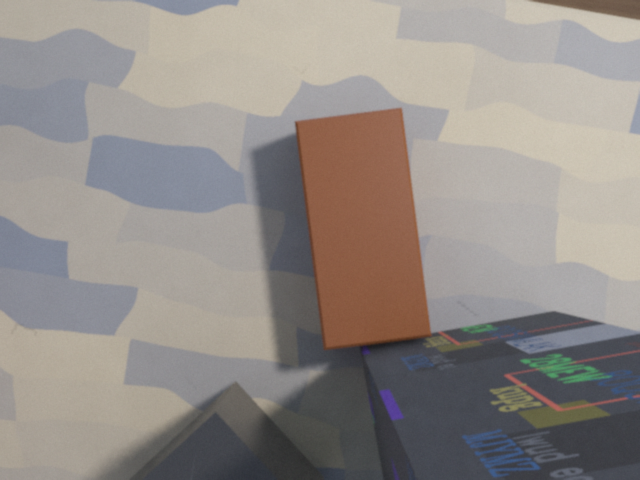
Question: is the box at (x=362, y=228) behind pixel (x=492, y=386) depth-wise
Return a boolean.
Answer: true

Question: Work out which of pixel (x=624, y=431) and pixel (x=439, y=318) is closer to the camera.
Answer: Looks like pixel (x=624, y=431).

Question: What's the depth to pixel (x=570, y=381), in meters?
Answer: It's 0.165 m away.

